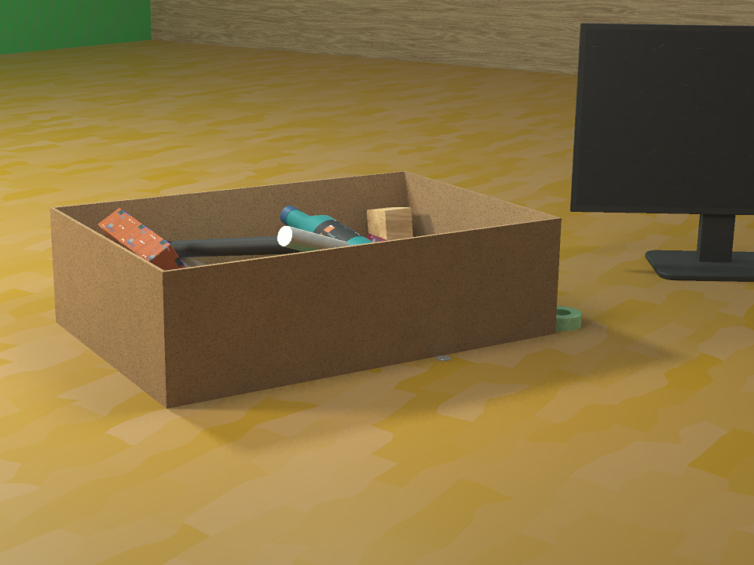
Q1. Can you tell how far the surface at (78, 327) is from the camera? Answer in m. No need to be exact. Return JSON.
A1. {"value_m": 1.8}

Q2. Depth reading at the cube at (390, 223)? Answer in m. No need to be exact. Return JSON.
A2. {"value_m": 2.1}

Q3. Find which of the hammer at (257, 245) and the surface at (604, 11) lies farther from the camera. Return JSON.
A3. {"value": "surface at (604, 11)"}

